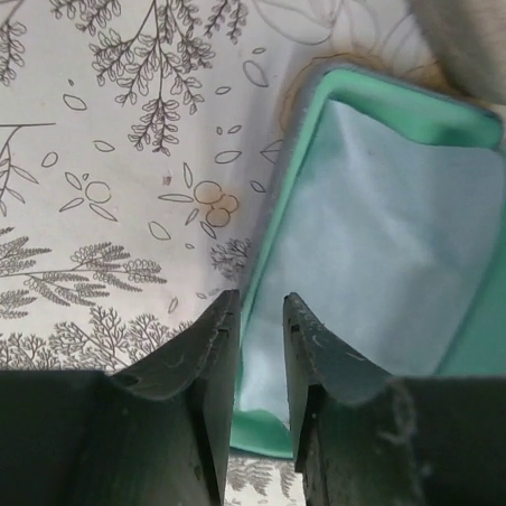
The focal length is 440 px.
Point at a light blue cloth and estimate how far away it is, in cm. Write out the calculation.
Pixel: (384, 243)
Edge pixels: (273, 248), (465, 313)
Apparent size = √((465 − 273)² + (313 − 248)²) = 203 px
Real size ≈ 7.4 cm
Distance = focal length × real size ÷ apparent size = 440 × 7.4 ÷ 203 = 16.0 cm
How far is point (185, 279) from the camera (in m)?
0.166
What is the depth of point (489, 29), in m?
0.107
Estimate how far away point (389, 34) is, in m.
0.136
